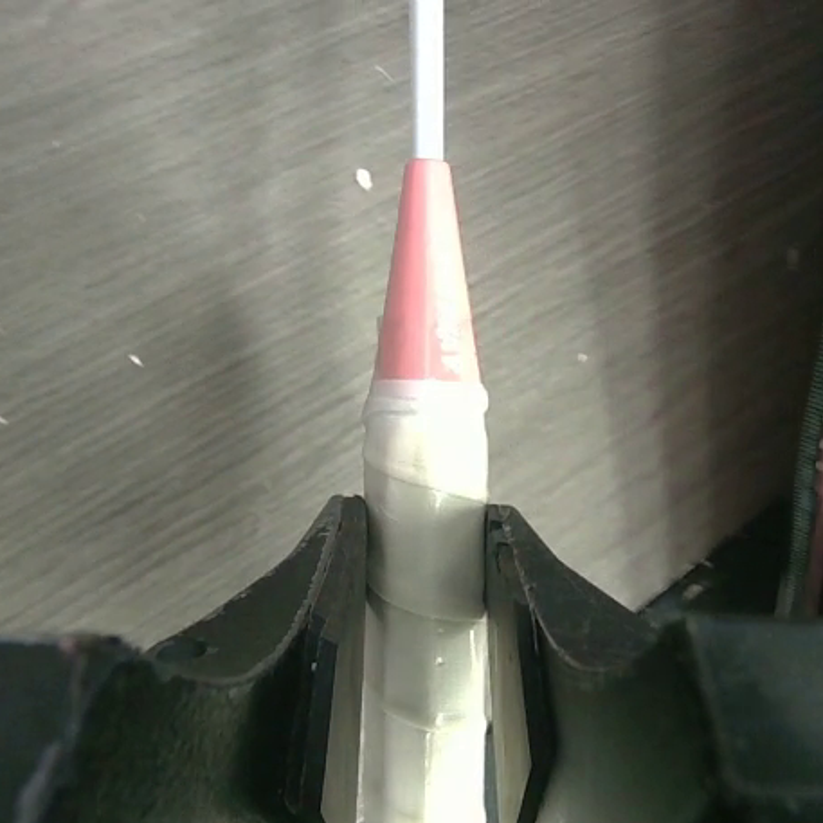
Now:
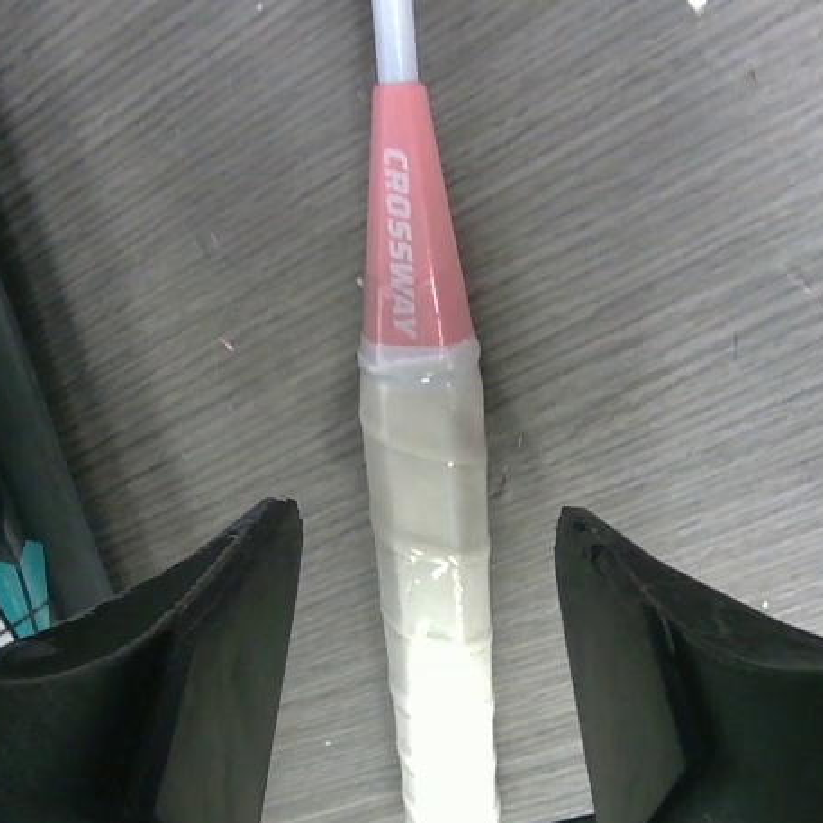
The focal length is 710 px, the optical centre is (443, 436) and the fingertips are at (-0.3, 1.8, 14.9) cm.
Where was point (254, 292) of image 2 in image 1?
[32, 368]
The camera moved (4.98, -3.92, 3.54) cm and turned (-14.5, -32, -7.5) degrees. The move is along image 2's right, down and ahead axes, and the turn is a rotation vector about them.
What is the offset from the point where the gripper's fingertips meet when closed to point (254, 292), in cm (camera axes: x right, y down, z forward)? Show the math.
In image 1: (32, 368)
Lens distortion: small
Without the rotation = (32, 368) rotated by (14.5, 32, 7.5) degrees = (480, 172)
Shift in x = 480 - 254 = 226 px
Pixels from centre = 480 - 443 = 37 px
Depth = (focal length * move right - pixels from centre * move ahead) / shift = (710 * 4.98 - 37 * 3.54) / 226 = (3535.8 - 130.98) / 226 = 3404.82 / 226 = 15.1 cm
Right of the camera = (x - centre x) * depth / focal length = (254 - 443) * 15.1 / 710 = -4.0 cm
Down from the camera = (y - centre y) * depth / focal length = (292 - 436) * 15.1 / 710 = -3.1 cm
From the fingertips = (right, down, depth) - fingertips = (-4.0, -3.1, 15.1) - (-0.3, 1.8, 14.9) = (-3.7, -4.9, 0.2) cm
Is that point where the fingertips would close? no
